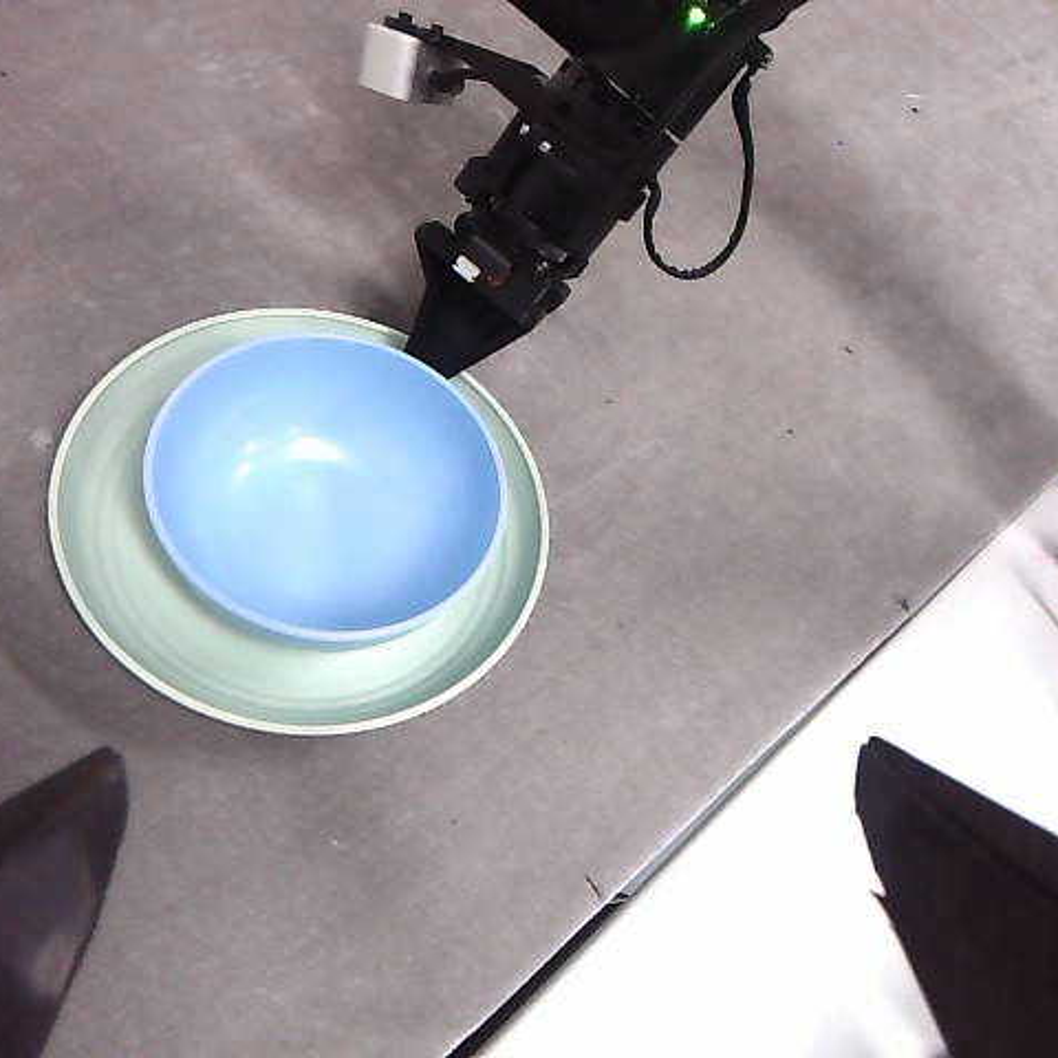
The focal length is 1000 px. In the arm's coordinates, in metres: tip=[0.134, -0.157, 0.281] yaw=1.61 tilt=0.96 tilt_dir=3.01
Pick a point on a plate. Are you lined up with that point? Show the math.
Plate: pixel (128, 598)
Where the gripper would land if lowered straight down: (321, 1044)
Error right in the picture ≈ -0.088 m
Error up in the picture ≈ 0.149 m
Picture right, in the arm's axes = (cos(yaw), sin(yaw)) = (cos(1.61), sin(1.61)) = (-0.039, 0.999)
Picture up, in the arm's axes = (-sin(yaw), cos(yaw)) = (-0.999, -0.039)
Move = error right × picture right + error up × picture up = -0.088 × (-0.039, 0.999) + 0.149 × (-0.999, -0.039) = (-0.145, -0.094) m
Goal = tip + move = (0.134, -0.157) + (-0.145, -0.094) = (-0.011, -0.251) m
Distance to move = √((-0.145)² + (-0.094)²) = 0.173 m
Lined up (within 0.02 m)? 0.173 ≥ 0.02, so no
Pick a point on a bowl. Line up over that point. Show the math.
Bowl: pixel (327, 488)
Where the gripper would land if lowered straight down: (321, 1044)
Error right in the picture ≈ -0.019 m
Error up in the picture ≈ 0.214 m
Picture right, in the arm's axes = (cos(yaw), sin(yaw)) = (cos(1.61), sin(1.61)) = (-0.039, 0.999)
Picture up, in the arm's axes = (-sin(yaw), cos(yaw)) = (-0.999, -0.039)
Move = error right × picture right + error up × picture up = -0.019 × (-0.039, 0.999) + 0.214 × (-0.999, -0.039) = (-0.213, -0.027) m
Goal = tip + move = (0.134, -0.157) + (-0.213, -0.027) = (-0.079, -0.184) m
Distance to move = √((-0.213)² + (-0.027)²) = 0.215 m
Already lined up (within 0.02 m)? 0.215 ≥ 0.02, so no
